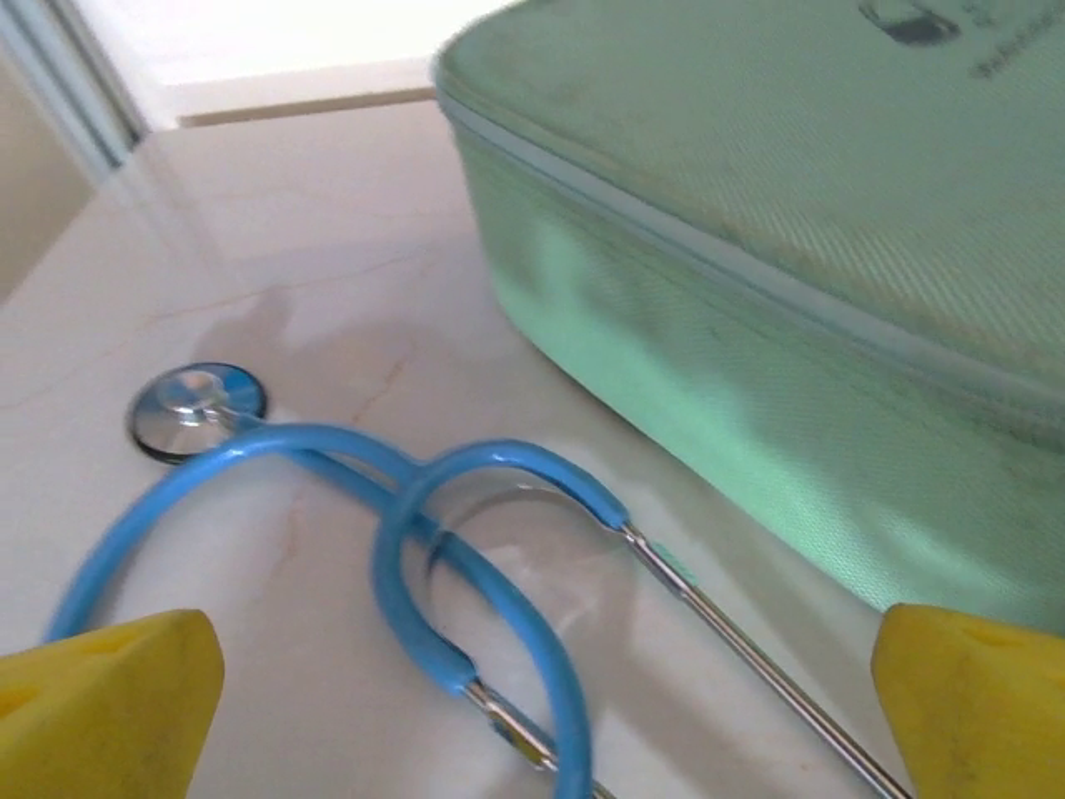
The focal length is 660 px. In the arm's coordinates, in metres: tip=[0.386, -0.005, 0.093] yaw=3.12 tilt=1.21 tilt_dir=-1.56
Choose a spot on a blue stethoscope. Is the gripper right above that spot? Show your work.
Blue stethoscope: pixel (393, 561)
Going straight down, the gripper lands at: (575, 768)
Offset right in the picture: about -0.047 m
Offset up in the picture: about 0.051 m
Picture right, in the arm's axes = (cos(yaw), sin(yaw)) = (cos(3.12), sin(3.12)) = (-1.000, 0.022)
Picture up, in the arm's axes = (-sin(yaw), cos(yaw)) = (-0.022, -1.000)
Move = offset right * picture right + offset up * picture up = -0.047 * (-1.000, 0.022) + 0.051 * (-0.022, -1.000) = (0.046, -0.052) m
New position = tip + move = (0.386, -0.005) + (0.046, -0.052) = (0.432, -0.057) m
Length of the move = sqrt(0.046^2 + (-0.052)^2) = 0.069 m
Lined up (within 0.02 m)? 0.069 >= 0.02, so no
